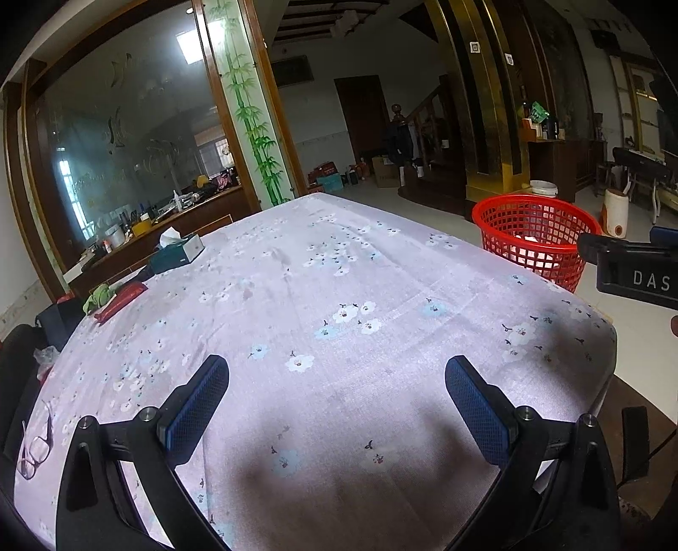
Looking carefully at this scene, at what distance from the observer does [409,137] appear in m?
2.724

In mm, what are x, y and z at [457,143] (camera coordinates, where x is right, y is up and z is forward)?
(1496, 1728, 2693)

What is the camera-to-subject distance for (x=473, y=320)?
0.668 ft

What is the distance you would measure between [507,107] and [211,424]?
90.23 inches

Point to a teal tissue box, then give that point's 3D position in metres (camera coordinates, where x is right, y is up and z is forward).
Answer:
(177, 253), at (-0.408, 0.072, 0.571)

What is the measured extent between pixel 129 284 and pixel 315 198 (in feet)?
2.009

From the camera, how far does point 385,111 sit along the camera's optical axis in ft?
14.093

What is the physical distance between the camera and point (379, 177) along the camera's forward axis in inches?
144.85

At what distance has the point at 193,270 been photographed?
529 mm

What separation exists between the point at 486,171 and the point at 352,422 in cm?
215.6

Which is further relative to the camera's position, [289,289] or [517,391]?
[289,289]

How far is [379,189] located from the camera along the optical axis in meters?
3.713

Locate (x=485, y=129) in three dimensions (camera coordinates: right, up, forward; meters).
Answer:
(1.107, 1.145, 1.476)

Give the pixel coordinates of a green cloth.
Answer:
(96,295)

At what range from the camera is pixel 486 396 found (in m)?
0.073

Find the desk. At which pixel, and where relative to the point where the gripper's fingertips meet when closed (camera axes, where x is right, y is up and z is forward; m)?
[339, 297], offset (0.002, 0.017, 0.165)

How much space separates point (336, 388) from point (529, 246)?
0.818 ft

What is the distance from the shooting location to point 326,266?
14.46 inches

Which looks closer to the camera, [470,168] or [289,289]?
[289,289]

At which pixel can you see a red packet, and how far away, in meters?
(121, 299), 0.483 meters

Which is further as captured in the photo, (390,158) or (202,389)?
(390,158)
